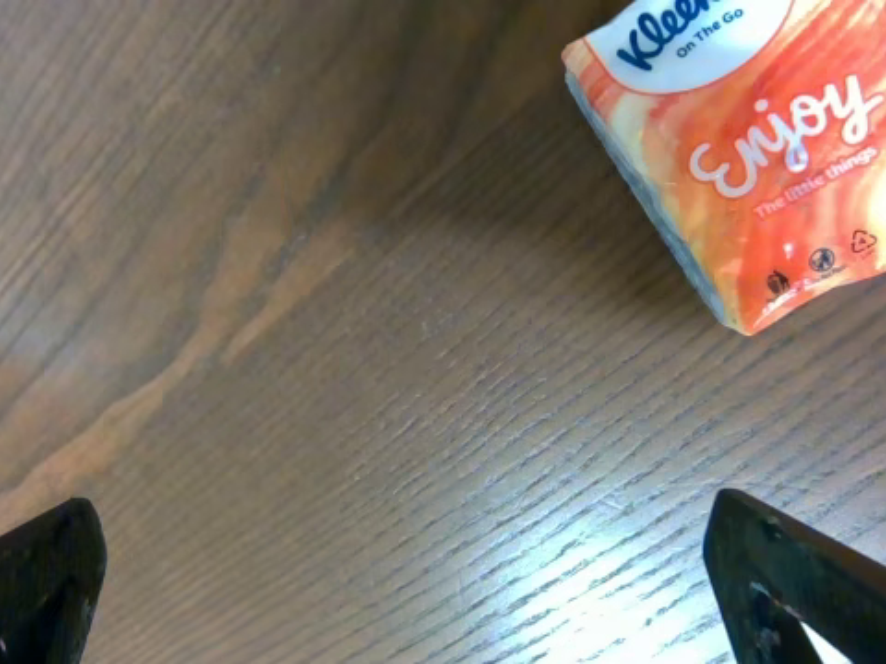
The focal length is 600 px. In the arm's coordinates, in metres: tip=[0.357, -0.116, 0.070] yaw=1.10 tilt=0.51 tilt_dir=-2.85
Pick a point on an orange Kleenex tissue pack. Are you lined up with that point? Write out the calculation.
Orange Kleenex tissue pack: pixel (787, 120)
Spot straight below the gripper: (497, 434)
Gap right in the image ≈ 0.061 m
Gap up in the image ≈ 0.072 m
Image right, in the arm's axes = (cos(yaw), sin(yaw)) = (cos(1.10), sin(1.10)) = (0.454, 0.891)
Image up, in the arm's axes = (-sin(yaw), cos(yaw)) = (-0.891, 0.454)
Move = gap right × image right + gap up × image up = 0.061 × (0.454, 0.891) + 0.072 × (-0.891, 0.454) = (-0.036, 0.087) m
New position = tip + move = (0.357, -0.116) + (-0.036, 0.087) = (0.321, -0.029) m
Distance to move = √((-0.036)² + 0.087²) = 0.094 m
Lined up (within 0.02 m)? 0.094 ≥ 0.02, so no
